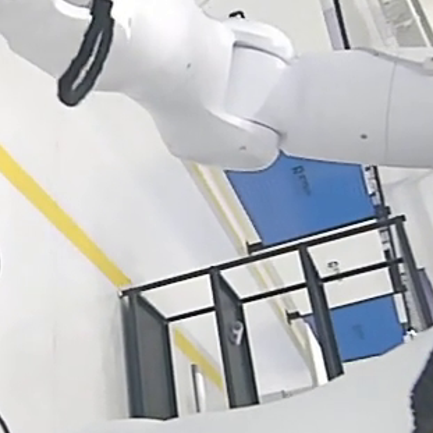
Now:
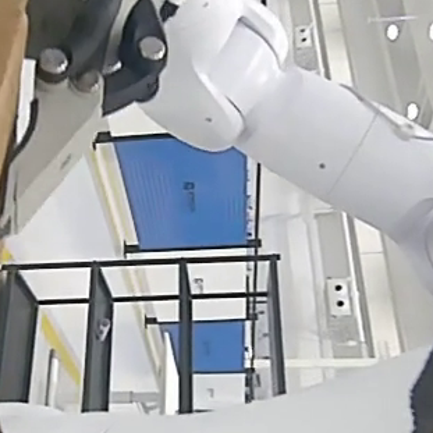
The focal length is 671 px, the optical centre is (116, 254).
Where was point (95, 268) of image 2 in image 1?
[214, 273]
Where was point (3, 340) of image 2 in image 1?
[139, 364]
